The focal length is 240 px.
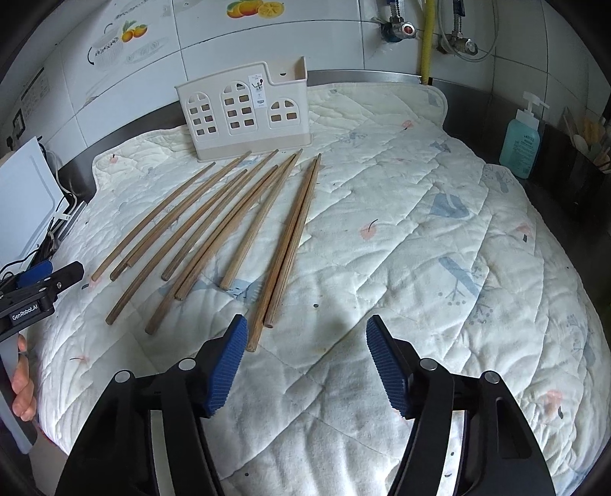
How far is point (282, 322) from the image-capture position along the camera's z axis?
0.143 metres

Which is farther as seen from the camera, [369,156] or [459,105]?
[459,105]

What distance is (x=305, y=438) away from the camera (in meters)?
0.095

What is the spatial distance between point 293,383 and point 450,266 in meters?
0.137

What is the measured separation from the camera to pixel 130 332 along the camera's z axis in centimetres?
14.5

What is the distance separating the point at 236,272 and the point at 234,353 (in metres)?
0.086

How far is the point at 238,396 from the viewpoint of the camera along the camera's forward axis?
113 millimetres

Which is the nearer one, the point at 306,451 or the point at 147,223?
the point at 306,451

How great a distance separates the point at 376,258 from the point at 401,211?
0.218 feet

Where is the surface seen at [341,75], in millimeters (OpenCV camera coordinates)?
(66, -321, 315)

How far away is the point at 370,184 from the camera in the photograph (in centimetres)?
23.7

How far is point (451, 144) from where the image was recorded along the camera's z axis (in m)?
0.312

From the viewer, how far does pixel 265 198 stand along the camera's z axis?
0.237 meters

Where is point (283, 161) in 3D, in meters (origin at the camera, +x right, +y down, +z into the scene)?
(-0.028, -0.130, 0.293)

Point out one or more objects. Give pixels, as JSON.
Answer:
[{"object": "dark utensil pot", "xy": [588, 152]}, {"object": "blue soap bottle", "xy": [521, 140]}]

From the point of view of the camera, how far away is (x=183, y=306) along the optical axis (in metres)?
0.158

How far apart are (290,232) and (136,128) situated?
43.8 centimetres
